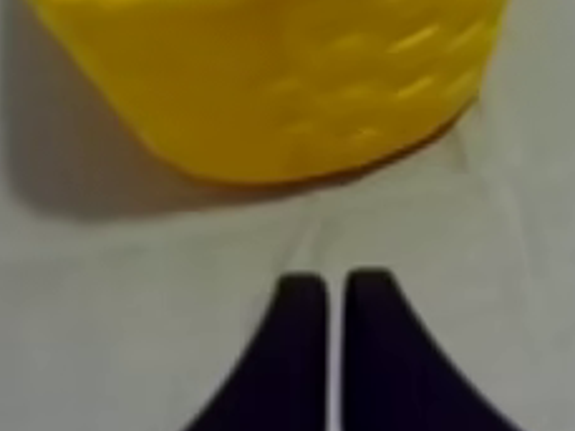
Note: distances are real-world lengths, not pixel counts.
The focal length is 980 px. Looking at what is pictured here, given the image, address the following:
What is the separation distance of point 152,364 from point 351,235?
0.088m

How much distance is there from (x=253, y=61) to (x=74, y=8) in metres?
0.061

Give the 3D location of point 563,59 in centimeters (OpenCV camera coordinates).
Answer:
(11.9, -6.6, 40.4)

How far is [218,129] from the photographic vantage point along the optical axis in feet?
1.146

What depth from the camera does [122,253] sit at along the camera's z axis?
38.0cm

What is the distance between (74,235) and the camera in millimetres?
390

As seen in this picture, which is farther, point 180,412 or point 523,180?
point 523,180

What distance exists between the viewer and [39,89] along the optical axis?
1.503 ft

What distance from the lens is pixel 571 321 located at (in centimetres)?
32.0

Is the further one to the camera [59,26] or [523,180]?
[523,180]

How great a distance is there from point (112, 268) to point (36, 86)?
0.130 meters

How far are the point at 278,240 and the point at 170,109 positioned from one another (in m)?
0.066

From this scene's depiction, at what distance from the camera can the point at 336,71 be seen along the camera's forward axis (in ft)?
1.079

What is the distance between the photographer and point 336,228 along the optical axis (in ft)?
1.206

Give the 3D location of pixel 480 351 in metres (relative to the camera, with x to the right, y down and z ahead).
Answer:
(0.064, 0.046, 0.321)

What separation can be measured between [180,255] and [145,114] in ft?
0.187

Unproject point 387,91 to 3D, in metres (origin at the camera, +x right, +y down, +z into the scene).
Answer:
(0.036, -0.044, 0.346)

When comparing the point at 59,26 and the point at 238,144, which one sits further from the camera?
the point at 238,144

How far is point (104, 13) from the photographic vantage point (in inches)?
11.74

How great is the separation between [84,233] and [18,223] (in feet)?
0.108

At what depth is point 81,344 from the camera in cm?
35.3
